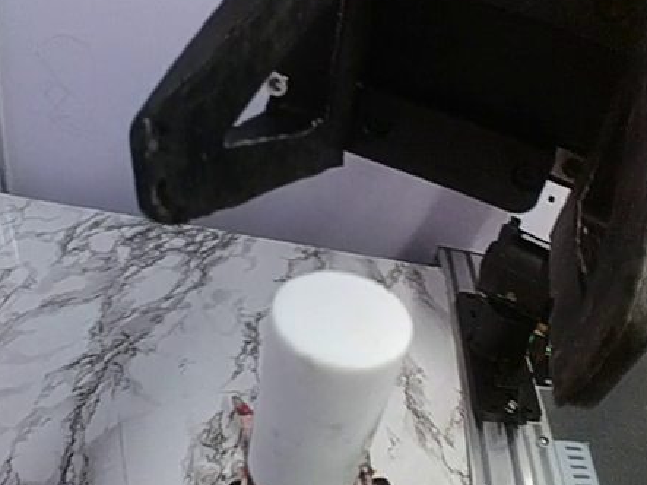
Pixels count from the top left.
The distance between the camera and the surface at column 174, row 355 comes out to 17 inches.
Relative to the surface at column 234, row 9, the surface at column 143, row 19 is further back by 21 inches.
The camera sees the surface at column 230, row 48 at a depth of 2 inches.
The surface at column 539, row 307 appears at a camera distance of 16 inches.
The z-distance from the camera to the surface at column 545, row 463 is 15 inches.
